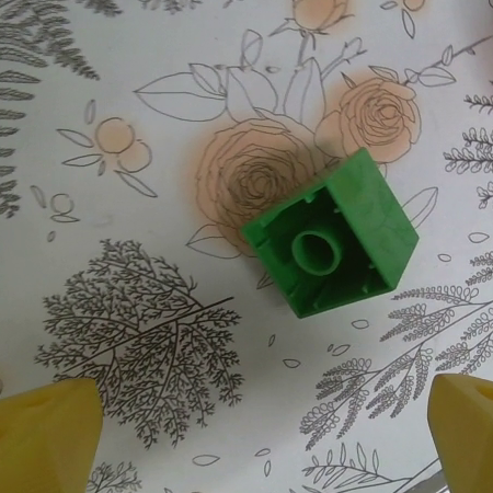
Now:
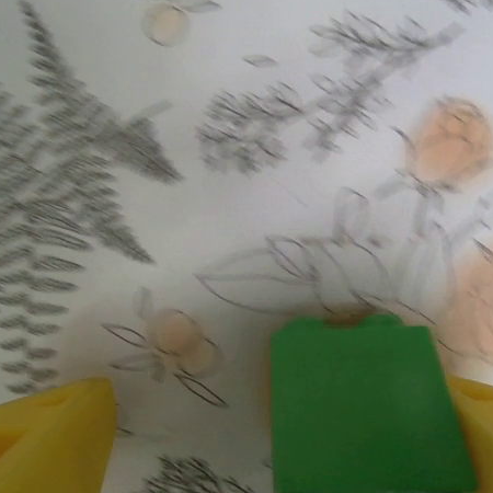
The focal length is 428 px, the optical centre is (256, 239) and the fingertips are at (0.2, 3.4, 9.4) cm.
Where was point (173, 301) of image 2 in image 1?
[114, 110]
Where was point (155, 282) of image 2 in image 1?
[100, 94]
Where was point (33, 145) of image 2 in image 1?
out of view
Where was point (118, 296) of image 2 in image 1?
[70, 105]
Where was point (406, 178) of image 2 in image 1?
[291, 23]
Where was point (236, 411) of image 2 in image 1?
[163, 201]
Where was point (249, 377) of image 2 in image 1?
[174, 173]
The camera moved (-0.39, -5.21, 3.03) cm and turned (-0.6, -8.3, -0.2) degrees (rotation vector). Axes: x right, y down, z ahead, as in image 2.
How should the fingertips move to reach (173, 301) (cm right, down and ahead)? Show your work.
Same point in image 1: (114, 110)
Lens distortion: small
Corrected for the turn = (114, 110) rotated by (0.6, 8.3, 0.2) degrees = (180, 109)
Shift in y = 109 - 301 = -192 px
Pixels from centre = 109 - 239 = -130 px
Depth = (focal length · move down - pixels from centre · move ahead) / shift = (428 · (-5.21) - (-130) · 3.03) / (-192) = (-2229.88 - (-393.9)) / (-192) = -1835.98 / (-192) = 9.6 cm
Right of the camera = (x - centre x) · depth / focal length = (173 - 256) · 9.6 / 428 = -1.9 cm
Down from the camera = (y - centre y) · depth / focal length = (301 - 239) · 9.6 / 428 = 1.4 cm
From the fingertips = (right, down, depth) - fingertips = (-1.9, 1.4, 9.6) - (0.2, 3.4, 9.4) = (-2.1, -2.0, 0.2) cm
Between the fingers? maybe
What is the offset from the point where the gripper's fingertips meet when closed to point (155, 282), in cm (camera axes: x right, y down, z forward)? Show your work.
Same point in image 1: (100, 94)
Lens distortion: small
Corrected for the turn = (100, 94) rotated by (0.6, 8.3, 0.2) degrees = (167, 95)
Shift in y = 95 - 282 = -187 px
Pixels from centre = 95 - 239 = -144 px
Depth = (focal length · move down - pixels from centre · move ahead) / shift = (428 · (-5.21) - (-144) · 3.03) / (-187) = (-2229.88 - (-436.32)) / (-187) = -1793.56 / (-187) = 9.6 cm
Right of the camera = (x - centre x) · depth / focal length = (155 - 256) · 9.6 / 428 = -2.3 cm
Down from the camera = (y - centre y) · depth / focal length = (282 - 239) · 9.6 / 428 = 1.0 cm
From the fingertips = (right, down, depth) - fingertips = (-2.3, 1.0, 9.6) - (0.2, 3.4, 9.4) = (-2.5, -2.4, 0.2) cm
Between the fingers? no
